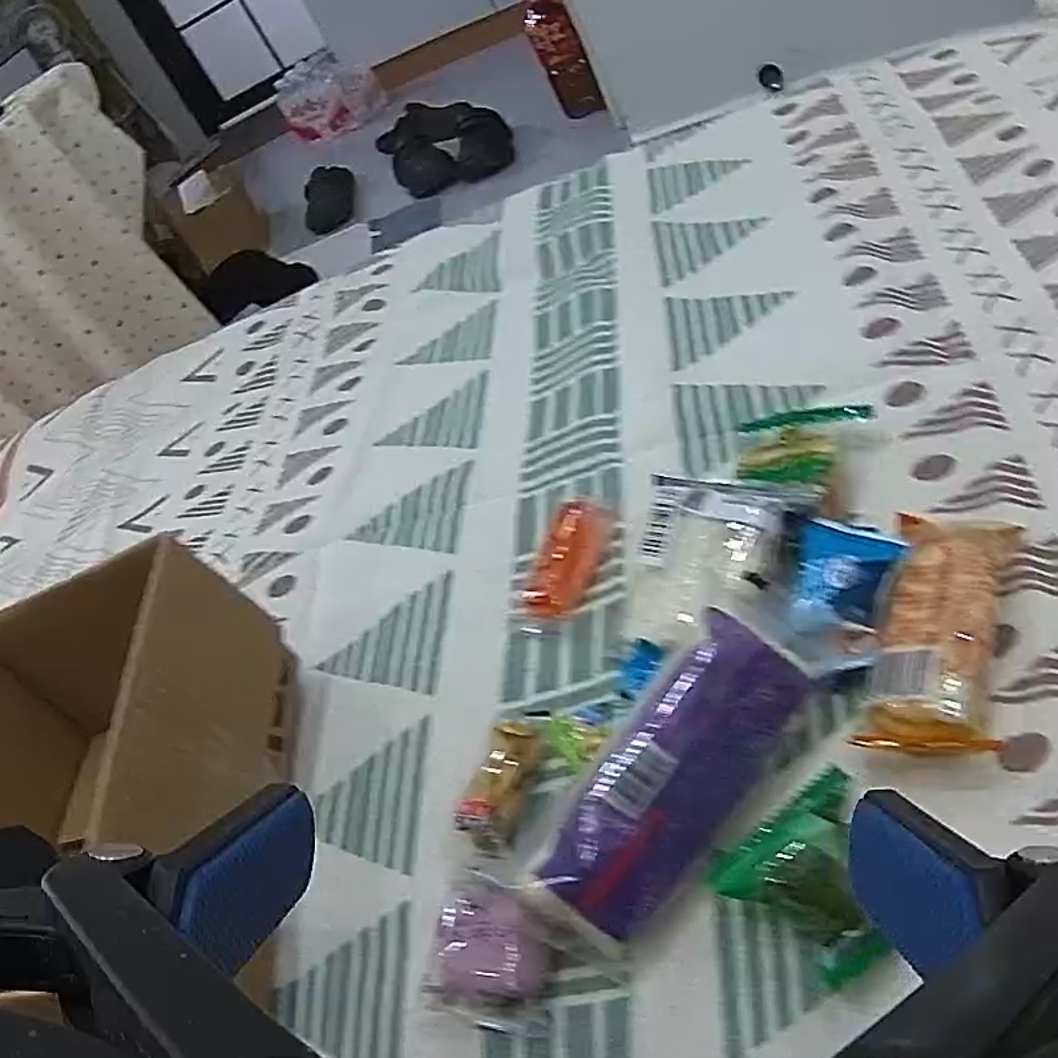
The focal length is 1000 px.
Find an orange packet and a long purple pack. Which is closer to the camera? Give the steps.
Orange packet: pixel (568, 557), depth ≈ 40.9 cm
Long purple pack: pixel (671, 776), depth ≈ 29.0 cm
Comparison: 29.0 < 40.9
Answer: long purple pack
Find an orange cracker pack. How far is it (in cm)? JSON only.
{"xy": [944, 630], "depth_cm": 30.1}
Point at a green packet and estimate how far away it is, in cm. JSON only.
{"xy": [798, 876], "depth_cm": 26.1}
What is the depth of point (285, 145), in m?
2.654
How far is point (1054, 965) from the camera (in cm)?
7.0
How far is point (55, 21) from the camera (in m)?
2.600
